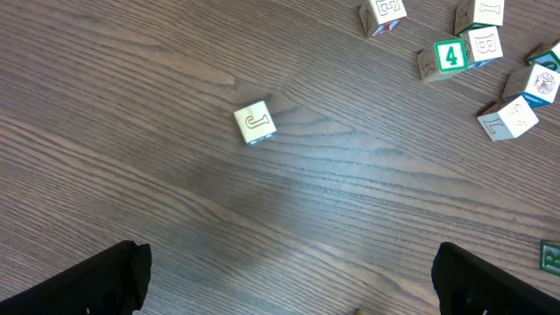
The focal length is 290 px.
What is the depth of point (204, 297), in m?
0.28
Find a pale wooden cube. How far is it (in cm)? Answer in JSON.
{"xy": [254, 118], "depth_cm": 25.6}
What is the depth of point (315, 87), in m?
0.29
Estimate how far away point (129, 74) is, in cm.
28.1
